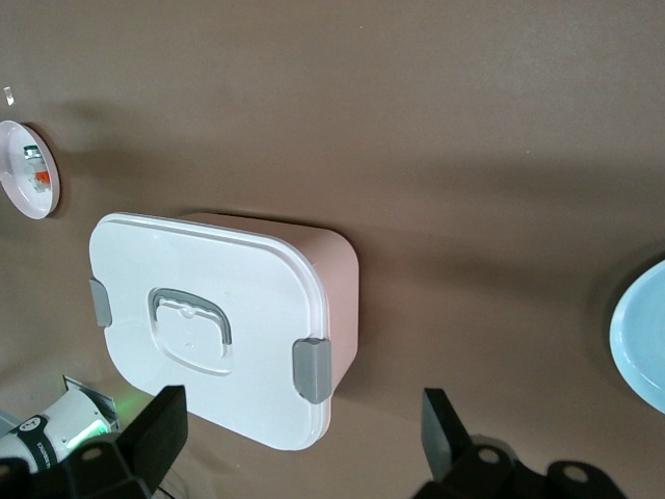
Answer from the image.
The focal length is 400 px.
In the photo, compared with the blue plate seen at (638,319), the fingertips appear lower.
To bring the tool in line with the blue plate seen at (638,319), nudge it right.
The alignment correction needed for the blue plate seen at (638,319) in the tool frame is 29.5 centimetres to the right and 2.8 centimetres down.
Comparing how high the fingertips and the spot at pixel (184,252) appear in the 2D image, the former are lower.
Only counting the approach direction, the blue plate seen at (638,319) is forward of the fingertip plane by 20.2 centimetres.
